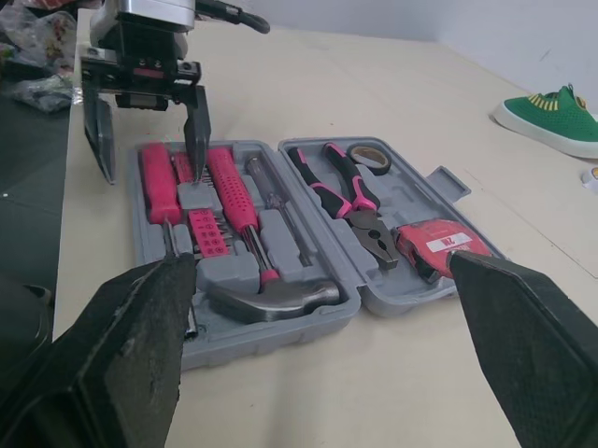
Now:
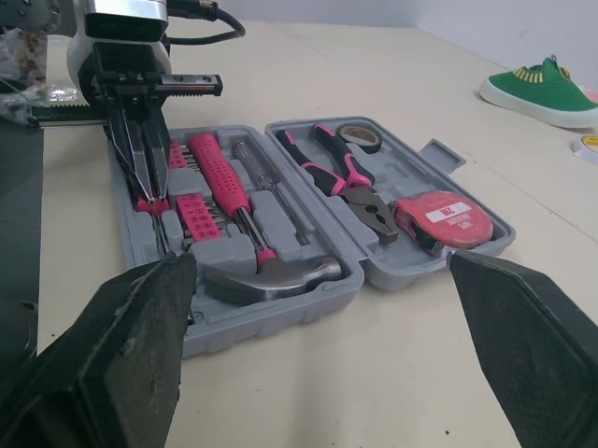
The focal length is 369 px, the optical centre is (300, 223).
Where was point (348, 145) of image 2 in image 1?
[357, 166]
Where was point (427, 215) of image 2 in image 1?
[428, 244]
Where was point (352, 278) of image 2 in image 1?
[349, 304]
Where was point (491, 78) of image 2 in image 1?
[507, 102]
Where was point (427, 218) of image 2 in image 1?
[427, 248]
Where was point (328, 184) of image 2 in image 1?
[334, 206]
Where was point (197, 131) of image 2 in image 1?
[214, 144]
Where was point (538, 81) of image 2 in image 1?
[553, 109]
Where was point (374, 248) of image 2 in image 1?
[373, 274]
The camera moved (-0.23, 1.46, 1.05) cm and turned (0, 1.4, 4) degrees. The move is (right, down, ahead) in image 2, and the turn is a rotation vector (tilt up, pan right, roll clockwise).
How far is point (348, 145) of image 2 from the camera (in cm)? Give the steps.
Same point in image 1: (357, 166)
Lens distortion: small
Corrected for the turn = (357, 166) rotated by (0, -1.4, -4) degrees = (344, 163)
Disparity in y = 163 - 145 = 18 px
Pixels from centre = 163 - 223 = -60 px
Depth = (focal length * move down - pixels from centre * move ahead) / disparity = (369 * 1.46 - (-60) * 1.05) / 18 = (538.74 - (-63)) / 18 = 601.74 / 18 = 33.4 cm
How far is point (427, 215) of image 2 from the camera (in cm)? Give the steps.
Same point in image 1: (428, 244)
Lens distortion: small
Corrected for the turn = (428, 244) rotated by (0, -1.4, -4) degrees = (419, 235)
Disparity in y = 235 - 215 = 20 px
Pixels from centre = 235 - 223 = 12 px
Depth = (focal length * move down - pixels from centre * move ahead) / disparity = (369 * 1.46 - 12 * 1.05) / 20 = (538.74 - 12.6) / 20 = 526.14 / 20 = 26.3 cm
